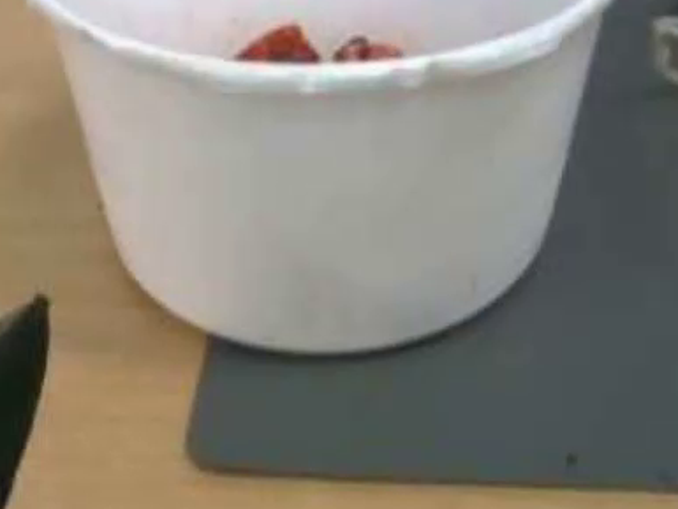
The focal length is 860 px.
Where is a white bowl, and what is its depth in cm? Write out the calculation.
Position in the image: (305, 206)
Opposite edges: (73, 90), (582, 90)
Size in pixels = 582 - 73 = 509 px
Actual size: about 17.2 cm
Distance = focal length * actual size / size in pixels = 860 * 17.2 / 509 = 29.1 cm
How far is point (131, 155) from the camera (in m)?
0.29
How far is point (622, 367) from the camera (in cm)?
30.2
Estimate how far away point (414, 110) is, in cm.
24.9
